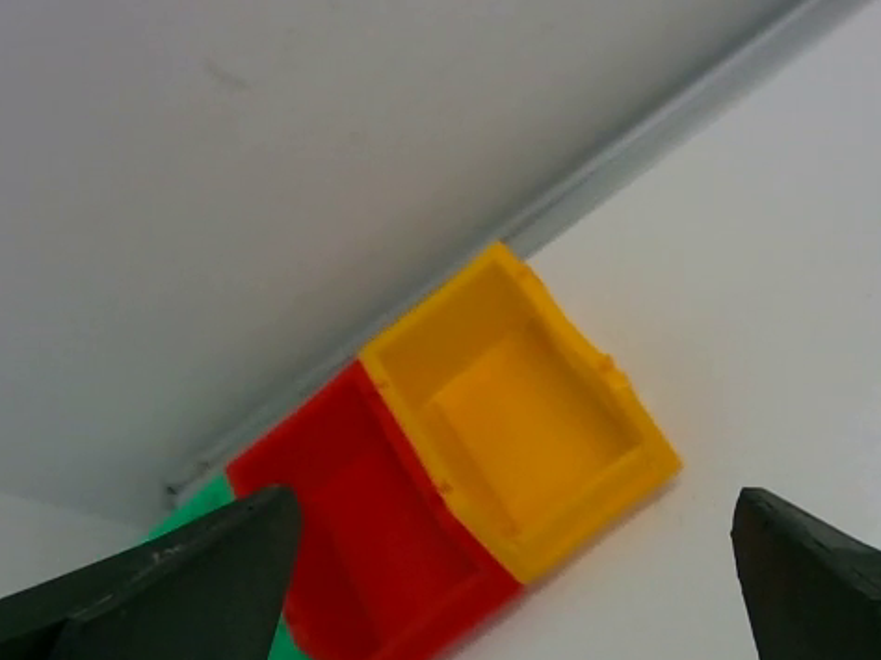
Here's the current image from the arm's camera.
Question: Please report the distance between the lens and the yellow bin located at (538,441).
Answer: 47.8 cm

Question: The yellow bin located at (538,441), left or right of the fingertips, and how much?
Answer: right by 0.5 cm

